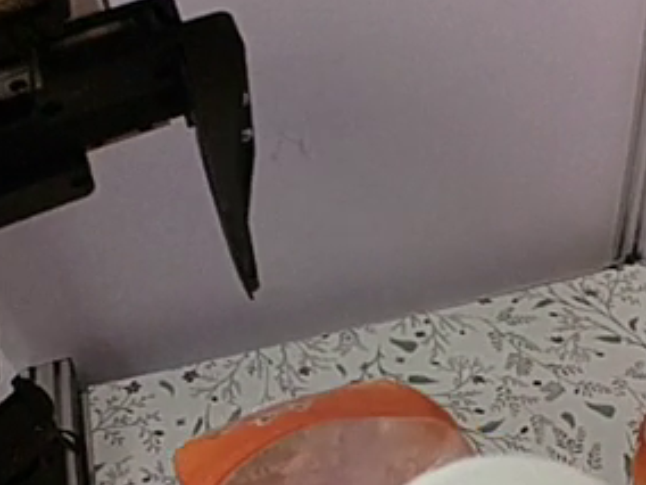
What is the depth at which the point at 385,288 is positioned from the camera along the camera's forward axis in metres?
0.923

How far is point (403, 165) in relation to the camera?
2.803 ft

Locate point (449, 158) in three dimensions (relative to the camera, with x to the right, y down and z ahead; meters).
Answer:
(0.142, -0.096, 0.867)

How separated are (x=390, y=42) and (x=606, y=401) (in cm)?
43.0

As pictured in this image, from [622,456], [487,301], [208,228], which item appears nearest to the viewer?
[622,456]

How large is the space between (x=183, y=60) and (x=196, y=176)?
559 millimetres

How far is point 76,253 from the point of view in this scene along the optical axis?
2.599 ft

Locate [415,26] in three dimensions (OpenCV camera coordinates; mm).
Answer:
(91, -224, 779)

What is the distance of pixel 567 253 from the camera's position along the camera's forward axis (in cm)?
98.5

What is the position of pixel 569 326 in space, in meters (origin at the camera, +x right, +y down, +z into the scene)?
(0.279, 0.095, 0.845)

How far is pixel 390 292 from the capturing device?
0.928 meters

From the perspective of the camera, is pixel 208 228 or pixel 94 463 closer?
pixel 94 463

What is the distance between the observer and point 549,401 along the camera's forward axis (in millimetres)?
743

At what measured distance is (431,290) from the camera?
3.101 feet

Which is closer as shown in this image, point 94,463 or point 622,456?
point 622,456

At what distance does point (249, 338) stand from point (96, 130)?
671 mm

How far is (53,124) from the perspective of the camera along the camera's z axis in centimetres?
24.2

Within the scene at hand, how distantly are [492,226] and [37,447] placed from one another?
0.584 m

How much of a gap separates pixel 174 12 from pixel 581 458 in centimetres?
58.1

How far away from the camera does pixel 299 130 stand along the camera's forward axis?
0.799 m

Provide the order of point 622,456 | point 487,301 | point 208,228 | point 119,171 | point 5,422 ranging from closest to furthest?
point 5,422, point 622,456, point 119,171, point 208,228, point 487,301

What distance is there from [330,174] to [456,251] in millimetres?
199
